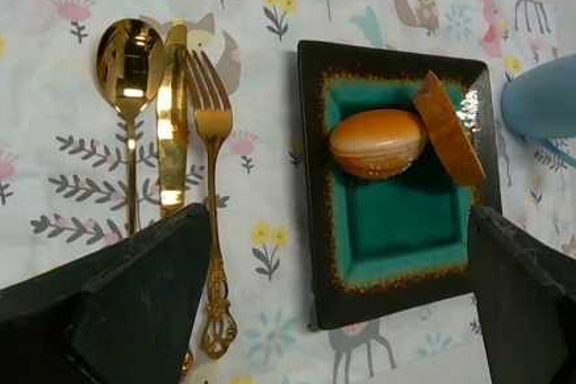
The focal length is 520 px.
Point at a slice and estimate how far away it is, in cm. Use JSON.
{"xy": [449, 128], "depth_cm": 36.7}
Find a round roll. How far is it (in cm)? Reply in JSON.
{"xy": [378, 142], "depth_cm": 35.8}
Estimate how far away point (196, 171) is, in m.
0.333
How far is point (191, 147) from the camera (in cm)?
33.2
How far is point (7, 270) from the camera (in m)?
0.268
